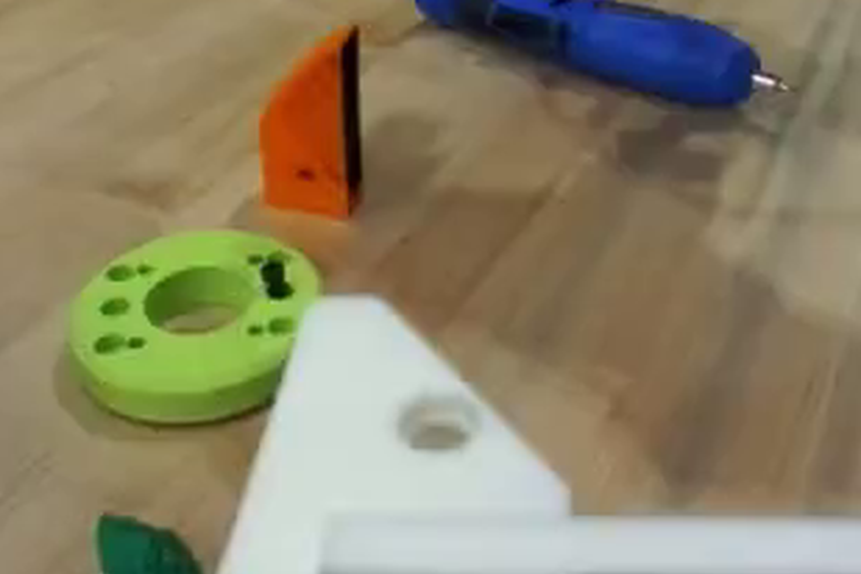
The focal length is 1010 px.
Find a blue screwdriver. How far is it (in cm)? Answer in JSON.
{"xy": [656, 51], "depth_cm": 54.0}
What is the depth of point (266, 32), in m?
0.59
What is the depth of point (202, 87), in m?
0.53
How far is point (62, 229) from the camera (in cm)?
42.8
